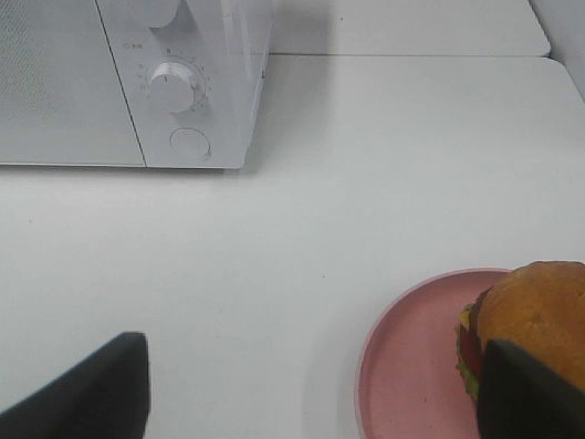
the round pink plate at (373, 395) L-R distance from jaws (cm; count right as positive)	+4.0
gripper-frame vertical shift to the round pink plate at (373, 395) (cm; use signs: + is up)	-16.3
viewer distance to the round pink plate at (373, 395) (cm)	37.1
